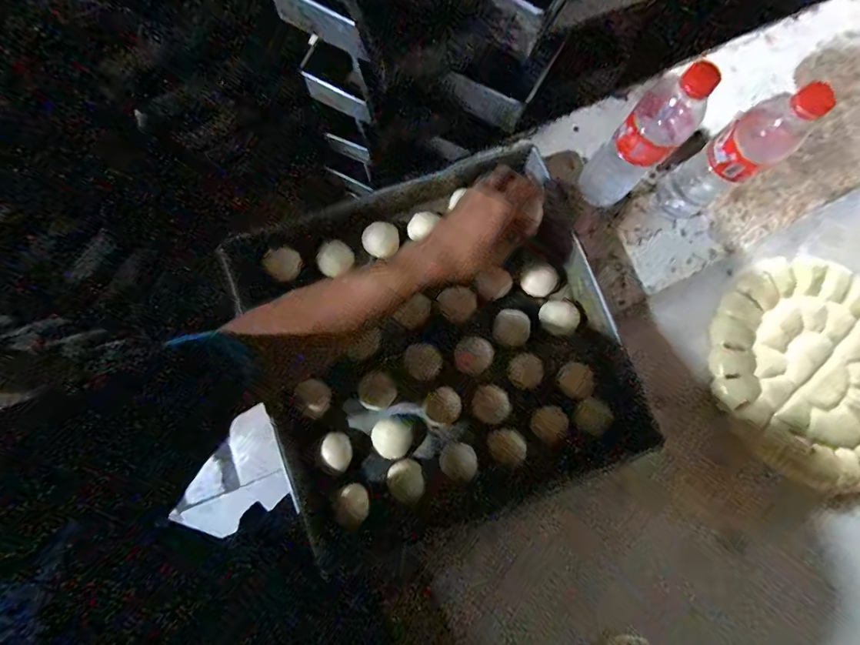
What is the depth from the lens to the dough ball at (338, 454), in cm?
51.7
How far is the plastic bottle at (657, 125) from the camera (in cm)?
51.0
